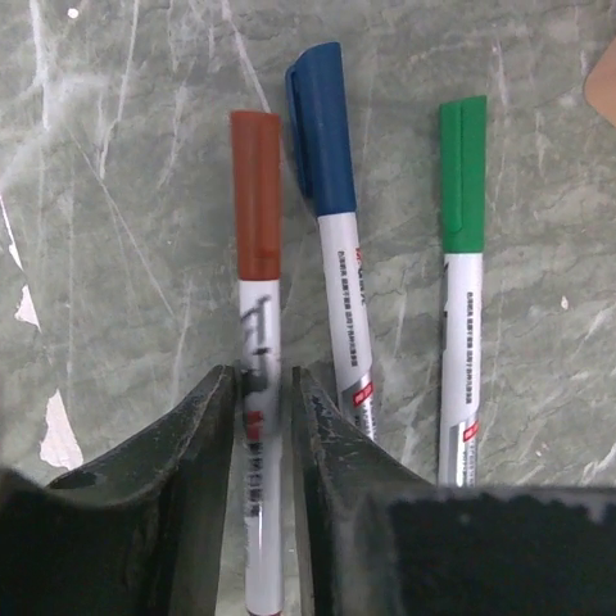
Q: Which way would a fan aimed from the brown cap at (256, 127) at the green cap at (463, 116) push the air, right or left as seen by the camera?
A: right
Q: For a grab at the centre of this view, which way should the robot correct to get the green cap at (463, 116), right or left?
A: right
